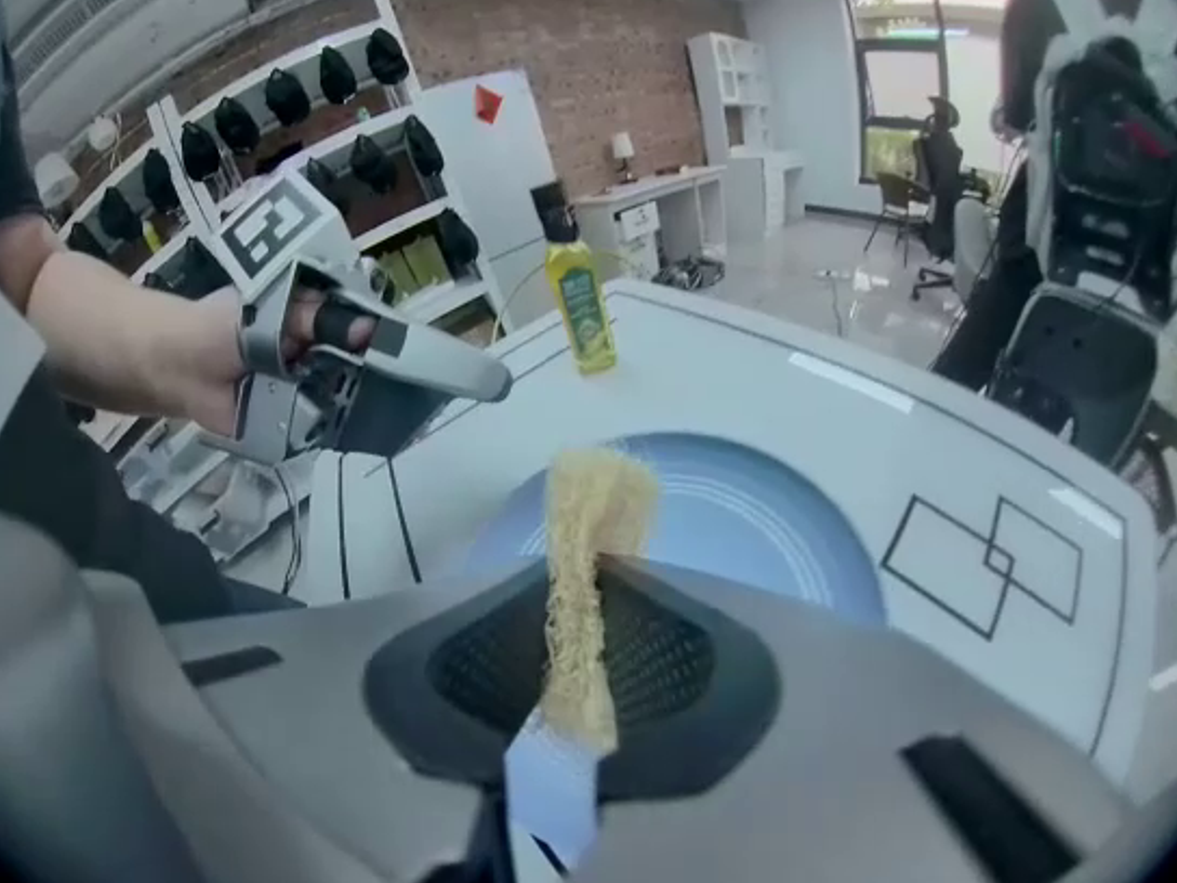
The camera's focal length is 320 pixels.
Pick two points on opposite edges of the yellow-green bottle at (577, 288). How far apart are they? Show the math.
Real size ≈ 17.8 cm
Edge pixels: (551, 210), (604, 368)
Size in the image = √((604 - 551)² + (368 - 210)²) = 167 px
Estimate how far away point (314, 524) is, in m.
0.306
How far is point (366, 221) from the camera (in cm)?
131.1
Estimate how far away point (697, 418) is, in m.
0.291
